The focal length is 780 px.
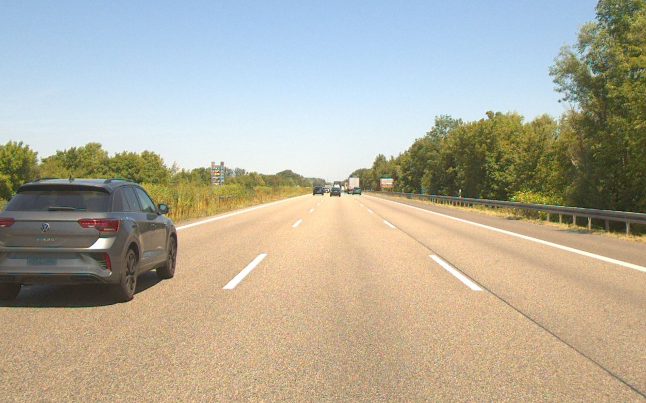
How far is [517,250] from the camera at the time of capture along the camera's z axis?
19.6 m

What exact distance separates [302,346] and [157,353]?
1.36m

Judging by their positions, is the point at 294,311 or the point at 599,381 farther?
the point at 294,311

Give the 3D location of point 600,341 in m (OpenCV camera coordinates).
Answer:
(2.81, 1.36, 7.88)

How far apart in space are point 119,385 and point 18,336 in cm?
248

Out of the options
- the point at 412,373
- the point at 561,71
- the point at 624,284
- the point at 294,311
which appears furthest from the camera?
the point at 561,71

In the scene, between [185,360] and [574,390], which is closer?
[574,390]

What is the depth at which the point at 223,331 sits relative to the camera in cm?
845

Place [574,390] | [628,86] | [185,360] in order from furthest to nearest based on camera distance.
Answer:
1. [628,86]
2. [185,360]
3. [574,390]

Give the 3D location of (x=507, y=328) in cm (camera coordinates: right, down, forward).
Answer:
(205, 135, 867)

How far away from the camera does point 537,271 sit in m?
14.6

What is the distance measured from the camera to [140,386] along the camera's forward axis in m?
6.11

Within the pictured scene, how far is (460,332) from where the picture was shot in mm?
8364

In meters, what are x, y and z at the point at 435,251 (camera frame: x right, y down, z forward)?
(2.75, 1.17, 19.01)

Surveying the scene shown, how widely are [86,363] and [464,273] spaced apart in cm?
859

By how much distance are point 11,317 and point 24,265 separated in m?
1.91

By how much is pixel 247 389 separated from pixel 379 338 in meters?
2.30

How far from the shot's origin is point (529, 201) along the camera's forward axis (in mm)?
45064

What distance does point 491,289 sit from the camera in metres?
11.9

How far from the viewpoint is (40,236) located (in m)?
7.79

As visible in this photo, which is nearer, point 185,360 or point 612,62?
point 185,360

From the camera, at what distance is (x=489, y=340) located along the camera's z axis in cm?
802

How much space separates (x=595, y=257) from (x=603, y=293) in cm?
649
